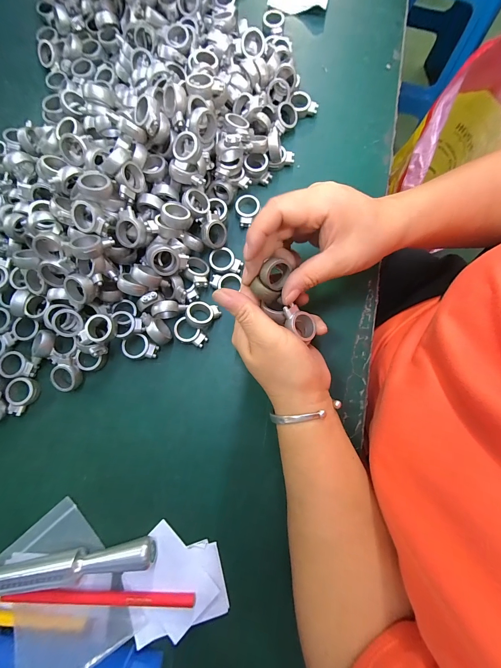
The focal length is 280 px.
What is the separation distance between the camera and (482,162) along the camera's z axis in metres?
0.241

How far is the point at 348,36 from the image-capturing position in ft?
1.112

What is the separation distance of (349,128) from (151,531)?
1.512 feet

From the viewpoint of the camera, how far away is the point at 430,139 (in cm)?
47.7

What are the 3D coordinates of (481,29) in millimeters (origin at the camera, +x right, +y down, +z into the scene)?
(635, -834, 766)

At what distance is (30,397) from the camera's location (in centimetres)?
26.1

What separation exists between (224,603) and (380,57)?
1.946 ft

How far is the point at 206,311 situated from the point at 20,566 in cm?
26.4

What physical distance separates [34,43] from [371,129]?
41.9 cm

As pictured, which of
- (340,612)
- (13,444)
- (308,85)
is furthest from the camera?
(308,85)

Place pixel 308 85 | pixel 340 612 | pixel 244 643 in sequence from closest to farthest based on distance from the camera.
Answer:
pixel 340 612, pixel 244 643, pixel 308 85

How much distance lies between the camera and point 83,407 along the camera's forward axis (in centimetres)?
26.3

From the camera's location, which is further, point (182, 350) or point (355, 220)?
point (182, 350)

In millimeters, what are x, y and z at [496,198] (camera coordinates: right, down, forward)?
(201, -111, 228)

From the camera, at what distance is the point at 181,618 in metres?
0.228

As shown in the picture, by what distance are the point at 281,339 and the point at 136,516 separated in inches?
8.03

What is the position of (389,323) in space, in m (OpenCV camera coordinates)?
(0.185, -0.014, 0.371)

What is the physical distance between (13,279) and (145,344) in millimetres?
144

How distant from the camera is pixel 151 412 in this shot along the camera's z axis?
26.5 cm

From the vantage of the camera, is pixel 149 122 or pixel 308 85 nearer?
pixel 149 122

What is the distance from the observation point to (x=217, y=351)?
27.6cm

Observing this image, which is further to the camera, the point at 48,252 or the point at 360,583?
the point at 48,252

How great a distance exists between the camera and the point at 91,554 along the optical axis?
23.3cm
